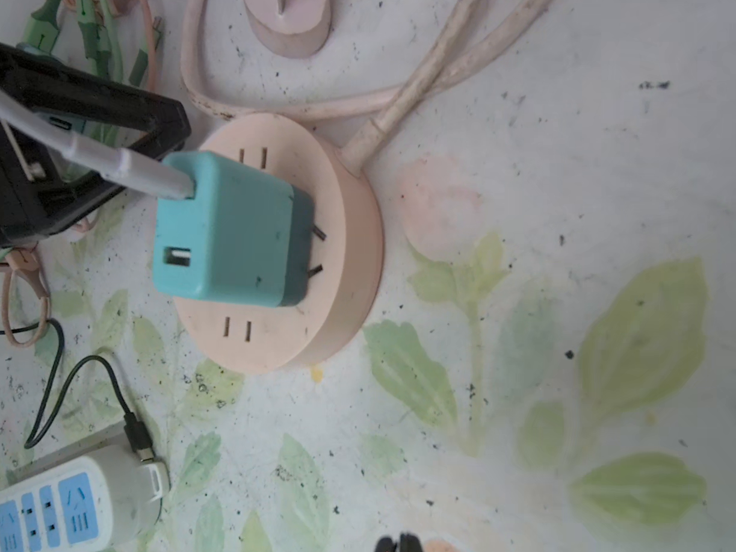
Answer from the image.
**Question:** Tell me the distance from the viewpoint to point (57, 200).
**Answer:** 17.7 cm

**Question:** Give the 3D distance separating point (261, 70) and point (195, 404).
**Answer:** 16.8 cm

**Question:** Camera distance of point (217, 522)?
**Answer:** 21.3 cm

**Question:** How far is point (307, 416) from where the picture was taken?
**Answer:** 18.9 cm

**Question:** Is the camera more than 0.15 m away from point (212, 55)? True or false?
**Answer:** true

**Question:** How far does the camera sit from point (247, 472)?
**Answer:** 20.5 cm

